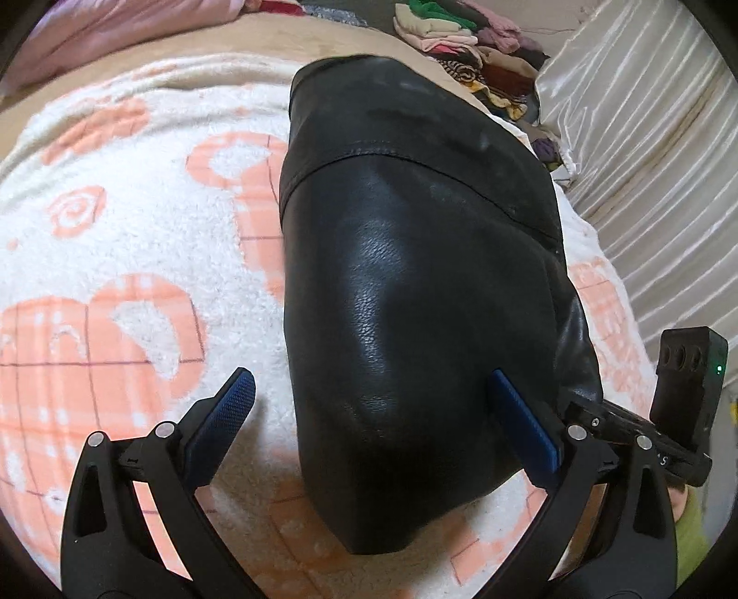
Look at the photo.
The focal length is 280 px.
[request] Quick one: depth of pixel column 335, row 452?
(A) 13 centimetres
(B) 9 centimetres
[reply] (B) 9 centimetres
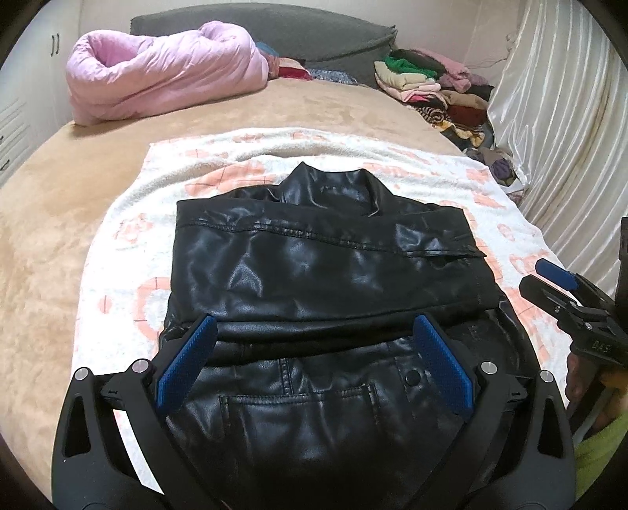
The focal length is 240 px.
[request] Quick one: depth of the blanket at column 130, row 212?
(A) 45 centimetres
(B) 12 centimetres
(C) 18 centimetres
(D) 29 centimetres
[reply] (D) 29 centimetres
